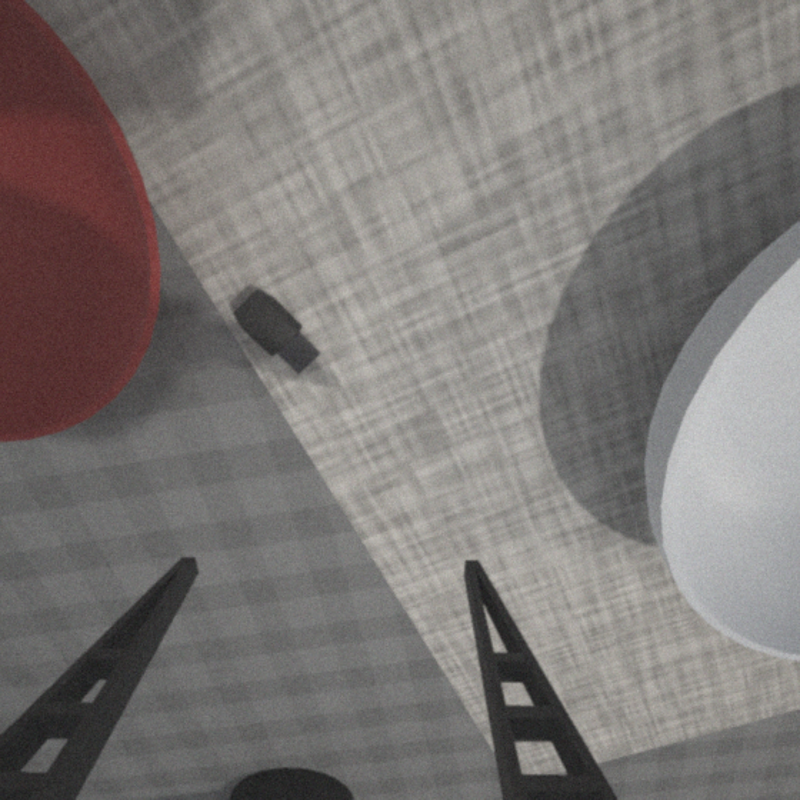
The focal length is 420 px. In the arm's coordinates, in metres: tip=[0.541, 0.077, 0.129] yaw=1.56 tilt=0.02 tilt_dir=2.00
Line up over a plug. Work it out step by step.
Plug: pixel (276, 330)
Going straight down, the gripper lands at: (358, 412)
Offset right in the image: about -0.029 m
Offset up in the image: about 0.039 m
Image right, in the arm's axes = (cos(yaw), sin(yaw)) = (cos(1.56), sin(1.56)) = (0.011, 1.000)
Image up, in the arm's axes = (-sin(yaw), cos(yaw)) = (-1.000, 0.011)
Move = offset right * image right + offset up * image up = -0.029 * (0.011, 1.000) + 0.039 * (-1.000, 0.011) = (-0.039, -0.029) m
New position = tip + move = (0.541, 0.077) + (-0.039, -0.029) = (0.502, 0.048) m
Length of the move = sqrt((-0.039)^2 + (-0.029)^2) = 0.049 m
Lined up before the move (within 0.02 m)? 0.049 >= 0.02, so no
